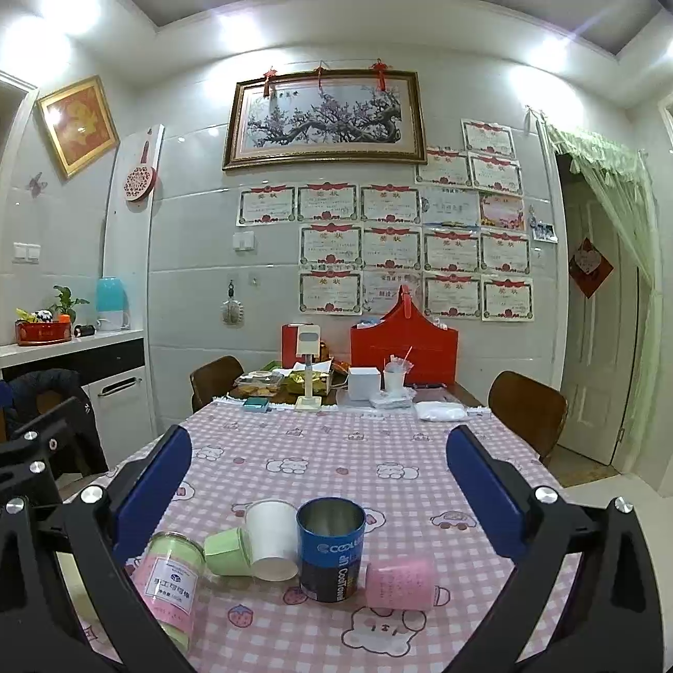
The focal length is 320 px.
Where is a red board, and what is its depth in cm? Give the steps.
Position in the image: (403, 328)
Opposite edges: (350, 332), (457, 336)
Size in pixels = √((457 − 350)² + (336 − 332)²) = 107 px
Physical size ≈ 40.8 cm
Depth = focal length × physical size ÷ size in pixels = 320 × 40.8 ÷ 107 = 122.0 cm
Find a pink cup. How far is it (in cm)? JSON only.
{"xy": [400, 583], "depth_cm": 23.0}
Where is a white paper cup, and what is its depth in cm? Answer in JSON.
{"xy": [268, 520], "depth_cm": 32.0}
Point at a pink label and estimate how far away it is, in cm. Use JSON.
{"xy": [164, 583], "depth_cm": 19.7}
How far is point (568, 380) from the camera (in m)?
1.779
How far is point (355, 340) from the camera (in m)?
1.200
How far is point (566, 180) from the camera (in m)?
1.549
